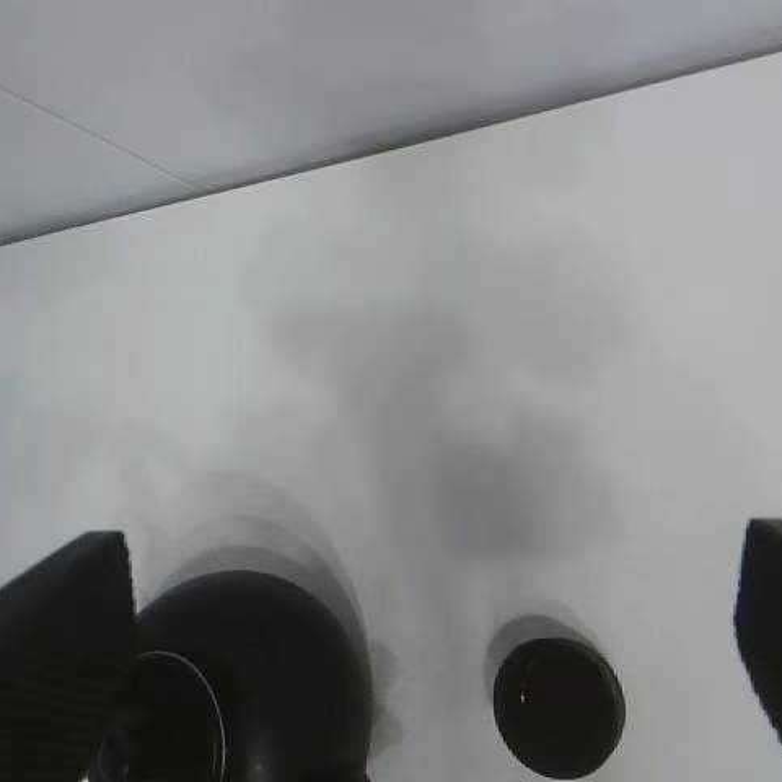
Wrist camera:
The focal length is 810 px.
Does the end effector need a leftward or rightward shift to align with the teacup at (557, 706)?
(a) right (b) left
a
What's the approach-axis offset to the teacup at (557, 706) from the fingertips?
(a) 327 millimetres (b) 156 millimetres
b
